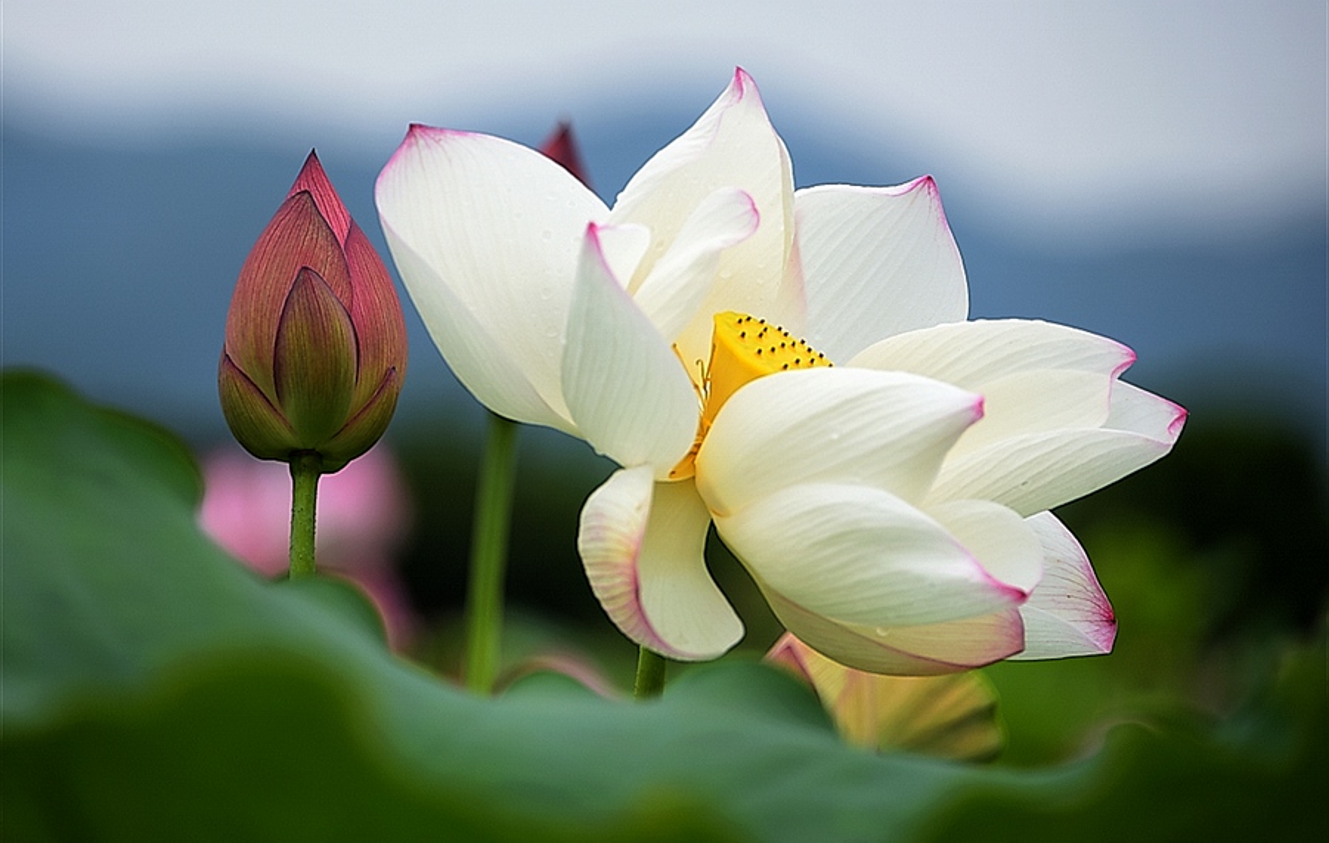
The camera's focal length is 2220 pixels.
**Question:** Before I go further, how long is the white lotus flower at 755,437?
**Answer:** 8.3 in

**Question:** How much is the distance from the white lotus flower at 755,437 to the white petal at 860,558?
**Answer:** 1.7 in

